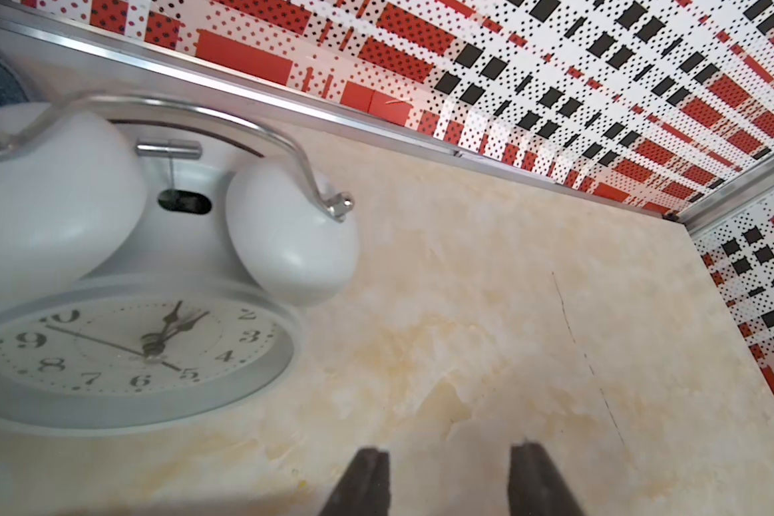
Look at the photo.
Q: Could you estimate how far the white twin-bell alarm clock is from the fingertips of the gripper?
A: Around 3.9 in.
